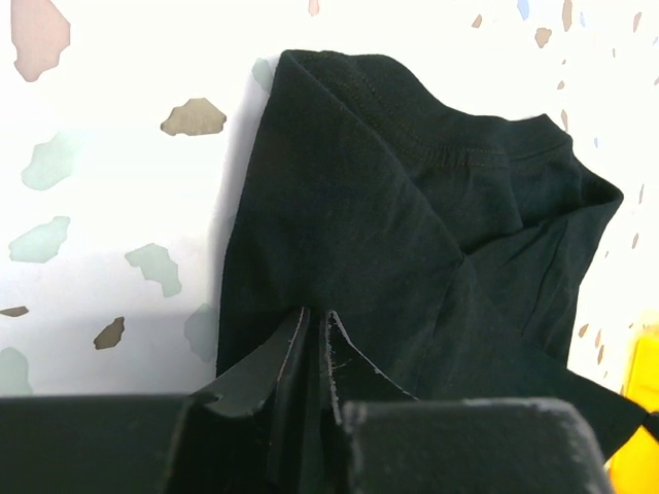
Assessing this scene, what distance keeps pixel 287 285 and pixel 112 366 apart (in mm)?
57

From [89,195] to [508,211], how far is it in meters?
0.19

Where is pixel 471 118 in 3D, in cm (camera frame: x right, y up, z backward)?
(6.2, 6.1, -18.5)

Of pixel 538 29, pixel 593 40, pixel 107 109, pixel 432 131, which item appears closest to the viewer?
pixel 107 109

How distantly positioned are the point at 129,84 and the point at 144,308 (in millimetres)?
62

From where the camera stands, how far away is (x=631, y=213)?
35.2 cm

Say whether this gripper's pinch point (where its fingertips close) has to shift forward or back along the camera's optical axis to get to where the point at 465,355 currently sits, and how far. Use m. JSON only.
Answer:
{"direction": "forward", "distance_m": 0.065}

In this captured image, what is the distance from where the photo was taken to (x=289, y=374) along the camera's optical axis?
0.289 feet

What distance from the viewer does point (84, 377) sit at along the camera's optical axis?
11.1 centimetres

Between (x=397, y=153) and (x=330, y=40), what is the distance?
0.05 metres

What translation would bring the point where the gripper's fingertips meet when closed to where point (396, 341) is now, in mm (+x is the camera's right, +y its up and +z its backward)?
(34, -15, -24)

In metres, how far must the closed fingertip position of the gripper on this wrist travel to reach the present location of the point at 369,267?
0.03

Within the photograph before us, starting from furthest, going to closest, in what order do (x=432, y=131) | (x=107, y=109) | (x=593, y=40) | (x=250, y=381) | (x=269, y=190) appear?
(x=593, y=40)
(x=432, y=131)
(x=269, y=190)
(x=107, y=109)
(x=250, y=381)

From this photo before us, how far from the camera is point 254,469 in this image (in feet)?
0.17

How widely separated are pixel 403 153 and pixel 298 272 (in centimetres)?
6.7

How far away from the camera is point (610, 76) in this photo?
28.0 centimetres

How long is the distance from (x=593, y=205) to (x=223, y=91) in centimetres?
24.8

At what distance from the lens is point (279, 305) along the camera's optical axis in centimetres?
13.7

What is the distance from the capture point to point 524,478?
30mm

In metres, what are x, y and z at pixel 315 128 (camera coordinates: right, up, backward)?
(-0.007, 0.040, -0.132)

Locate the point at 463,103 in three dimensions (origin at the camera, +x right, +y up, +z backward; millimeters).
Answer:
(60, 70, -189)

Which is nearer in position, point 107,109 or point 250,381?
point 250,381

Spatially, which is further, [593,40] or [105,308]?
[593,40]

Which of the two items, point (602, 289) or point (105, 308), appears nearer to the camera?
point (105, 308)

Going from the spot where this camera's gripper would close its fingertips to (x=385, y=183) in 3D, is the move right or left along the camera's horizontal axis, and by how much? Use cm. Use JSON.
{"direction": "right", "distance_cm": 2.7}

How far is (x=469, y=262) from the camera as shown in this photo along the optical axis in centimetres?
19.6

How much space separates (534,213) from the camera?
233 mm
